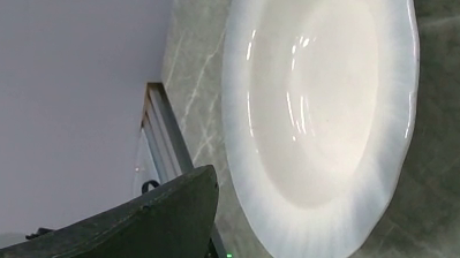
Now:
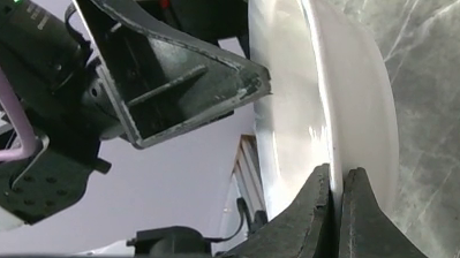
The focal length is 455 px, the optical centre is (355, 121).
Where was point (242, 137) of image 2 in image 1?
[149, 85]
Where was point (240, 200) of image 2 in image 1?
[150, 182]
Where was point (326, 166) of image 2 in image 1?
moved
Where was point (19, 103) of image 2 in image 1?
out of view
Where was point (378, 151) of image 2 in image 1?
moved
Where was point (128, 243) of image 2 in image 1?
out of view
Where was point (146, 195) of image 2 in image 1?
[33, 160]
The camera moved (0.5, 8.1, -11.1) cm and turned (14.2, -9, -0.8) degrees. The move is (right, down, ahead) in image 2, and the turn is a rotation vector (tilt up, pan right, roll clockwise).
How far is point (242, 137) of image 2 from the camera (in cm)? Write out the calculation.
Match in image 1: (149, 85)
Lens distortion: small
Corrected for the turn = (149, 85) rotated by (-14.2, 9, 0.8) degrees = (228, 195)
Disparity in y = 195 - 137 = 58 px
Pixels from centre = 195 - 121 = 74 px
Depth = (focal length × move down - pixels from centre × move ahead) / disparity = (455 × 8.1 - 74 × (-11.1)) / 58 = (3685.5 - (-821.4)) / 58 = 4506.9 / 58 = 77.7 cm
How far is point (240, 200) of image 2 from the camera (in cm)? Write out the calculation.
Match in image 1: (150, 182)
Lens distortion: small
Corrected for the turn = (150, 182) rotated by (-14.2, 9, 0.8) degrees = (220, 294)
Disparity in y = 294 - 200 = 94 px
Pixels from centre = 294 - 121 = 173 px
Depth = (focal length × move down - pixels from centre × move ahead) / disparity = (455 × 8.1 - 173 × (-11.1)) / 94 = (3685.5 - (-1920.3)) / 94 = 5605.8 / 94 = 59.6 cm
